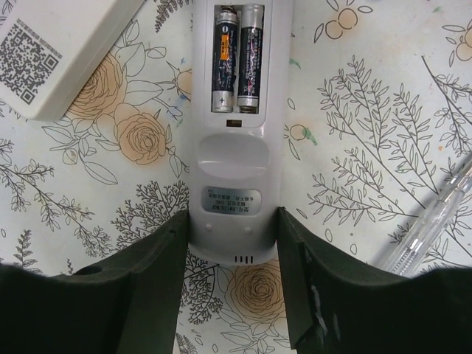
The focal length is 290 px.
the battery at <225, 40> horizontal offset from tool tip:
left: 0.004 meters
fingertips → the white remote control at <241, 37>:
0.085 meters
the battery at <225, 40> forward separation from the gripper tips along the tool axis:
0.045 meters
